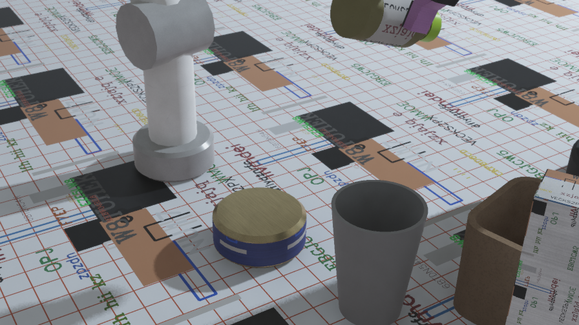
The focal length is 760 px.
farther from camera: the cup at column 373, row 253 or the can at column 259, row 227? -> The can
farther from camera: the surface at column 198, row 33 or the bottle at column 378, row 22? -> The surface at column 198, row 33
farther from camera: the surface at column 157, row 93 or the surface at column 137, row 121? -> The surface at column 137, row 121
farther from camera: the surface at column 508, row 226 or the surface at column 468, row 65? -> The surface at column 468, row 65
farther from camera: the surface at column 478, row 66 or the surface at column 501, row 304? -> The surface at column 478, row 66
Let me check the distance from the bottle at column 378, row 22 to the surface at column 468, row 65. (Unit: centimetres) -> 48.0 cm
